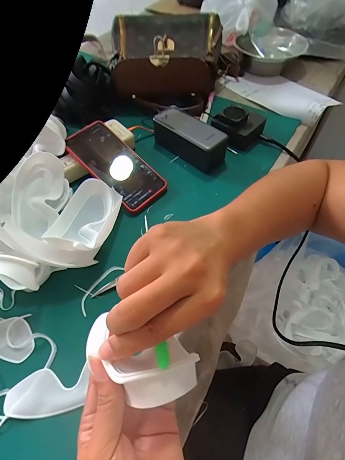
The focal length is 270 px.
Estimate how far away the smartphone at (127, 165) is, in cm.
41.5
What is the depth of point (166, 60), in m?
0.489
